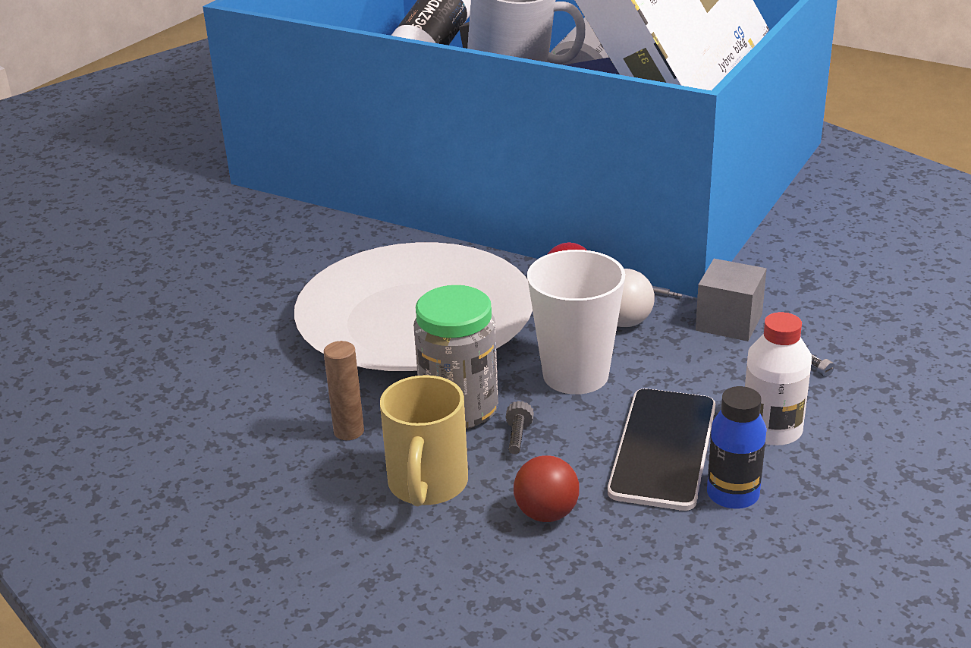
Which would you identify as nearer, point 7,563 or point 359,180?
point 7,563

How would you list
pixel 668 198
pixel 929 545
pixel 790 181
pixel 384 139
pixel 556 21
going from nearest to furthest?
pixel 929 545
pixel 668 198
pixel 384 139
pixel 790 181
pixel 556 21

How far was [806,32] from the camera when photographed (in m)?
1.41

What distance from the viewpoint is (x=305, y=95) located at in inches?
56.26

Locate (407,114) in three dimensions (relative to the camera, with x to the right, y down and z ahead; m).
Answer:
(-0.082, -0.222, 1.371)

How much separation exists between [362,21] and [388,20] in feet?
0.21

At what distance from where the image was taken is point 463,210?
1.40m

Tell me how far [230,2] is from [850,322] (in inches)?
30.14

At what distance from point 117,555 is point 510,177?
56.3cm

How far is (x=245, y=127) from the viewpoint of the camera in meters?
1.50

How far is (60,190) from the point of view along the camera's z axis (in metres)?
1.56

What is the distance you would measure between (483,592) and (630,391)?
0.925ft

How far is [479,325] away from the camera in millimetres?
1088

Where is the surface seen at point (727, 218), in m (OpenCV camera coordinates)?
(0.244, -0.106, 1.311)

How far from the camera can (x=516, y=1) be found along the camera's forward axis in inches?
56.70

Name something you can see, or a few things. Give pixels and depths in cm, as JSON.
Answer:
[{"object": "ball", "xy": [546, 489], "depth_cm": 100.4}, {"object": "bottle", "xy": [780, 377], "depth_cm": 106.8}]

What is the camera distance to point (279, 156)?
149.5 cm

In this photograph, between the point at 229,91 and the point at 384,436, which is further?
the point at 229,91
